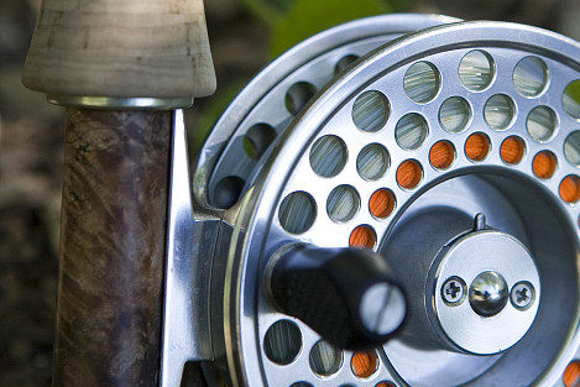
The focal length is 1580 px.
Question: How far is pixel <553, 193> located from pixel <500, 132> (metres)?
Answer: 0.016m

Question: How long would a straight line from the black reel knob at <340, 294> to pixel <526, 76> be (metres)?
Answer: 0.069m

Question: please estimate depth for the reel center hub at <485, 291>
I need it in metres.
Answer: 0.276m

Question: Give the depth of the black reel knob at <340, 294> relative to the camera. I need it in metres.
Answer: 0.244m

